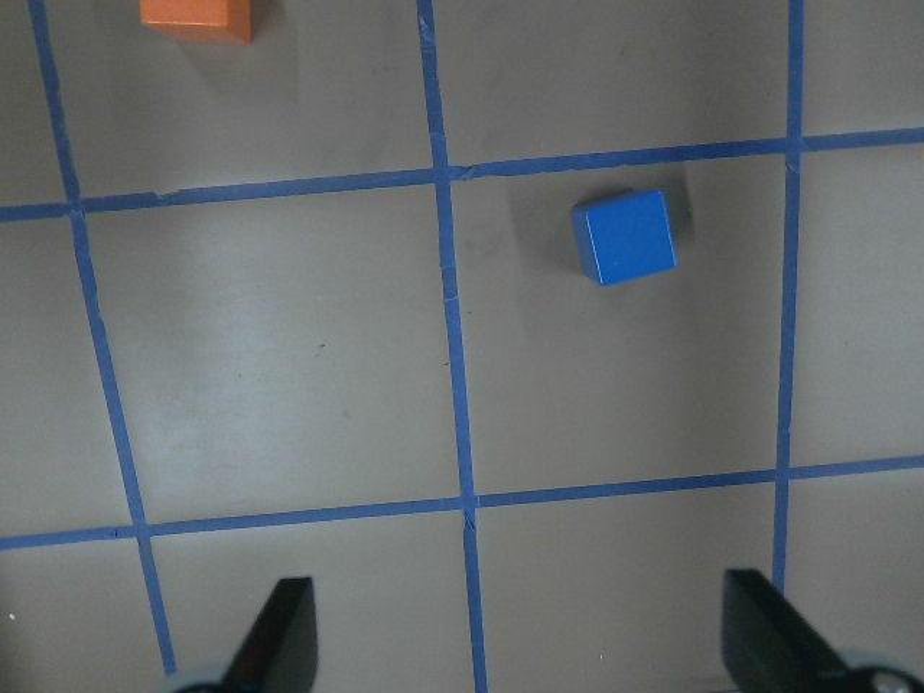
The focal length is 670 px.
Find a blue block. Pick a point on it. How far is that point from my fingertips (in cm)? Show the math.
Where the fingertips would meet: at (514, 588), depth ≈ 16.0 cm
Blue block: at (621, 231), depth ≈ 40.9 cm
Ahead = object depth − fingertip depth = 40.9 − 16.0 = 24.9 cm
Right of the fingertips ≈ 8.3 cm
Down from the fingertips ≈ -12.8 cm
Total distance = √(ahead² + right² + down²) = √(24.9² + 8.3² + (-12.8)²) = 29.2 cm
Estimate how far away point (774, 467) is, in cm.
50.4
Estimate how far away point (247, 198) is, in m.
0.448
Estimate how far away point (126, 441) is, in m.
0.484
